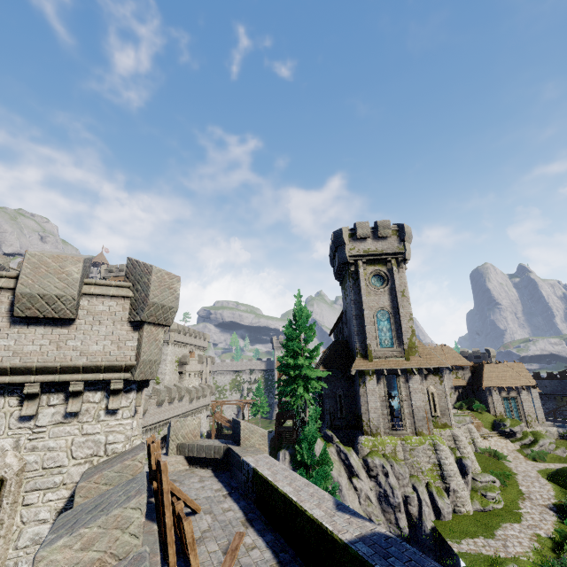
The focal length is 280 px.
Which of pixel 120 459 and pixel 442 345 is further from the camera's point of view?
pixel 442 345

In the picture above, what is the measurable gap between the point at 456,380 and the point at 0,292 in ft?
174

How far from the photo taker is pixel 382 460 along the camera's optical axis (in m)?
22.6

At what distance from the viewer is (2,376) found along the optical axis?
7473mm

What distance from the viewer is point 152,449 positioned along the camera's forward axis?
7.53 metres

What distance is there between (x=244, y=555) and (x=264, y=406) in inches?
2544

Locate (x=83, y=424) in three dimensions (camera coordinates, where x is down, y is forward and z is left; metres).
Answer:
(4.08, 8.18, 5.76)

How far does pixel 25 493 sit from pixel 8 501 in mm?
315

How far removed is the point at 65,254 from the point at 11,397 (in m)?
4.12

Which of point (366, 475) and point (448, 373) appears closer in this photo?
point (366, 475)

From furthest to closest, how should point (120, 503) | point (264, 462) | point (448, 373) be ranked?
point (448, 373), point (264, 462), point (120, 503)

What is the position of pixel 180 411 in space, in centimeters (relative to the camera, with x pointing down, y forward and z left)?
(1851, 4100, 1493)

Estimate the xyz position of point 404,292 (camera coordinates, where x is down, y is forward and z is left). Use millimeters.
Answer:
(935, 28484, -12150)

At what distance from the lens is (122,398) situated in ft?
28.7

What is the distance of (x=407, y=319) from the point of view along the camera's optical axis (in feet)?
90.9

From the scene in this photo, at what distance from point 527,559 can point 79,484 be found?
81.9 ft

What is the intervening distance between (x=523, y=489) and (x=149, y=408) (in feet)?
123

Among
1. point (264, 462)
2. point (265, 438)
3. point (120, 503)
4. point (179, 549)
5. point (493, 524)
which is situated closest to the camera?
point (120, 503)

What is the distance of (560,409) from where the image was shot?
55656mm

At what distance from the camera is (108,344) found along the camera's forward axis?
28.1 ft

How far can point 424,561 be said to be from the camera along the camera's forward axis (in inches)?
180

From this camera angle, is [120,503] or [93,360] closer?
[120,503]

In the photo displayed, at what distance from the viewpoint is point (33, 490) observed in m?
7.39
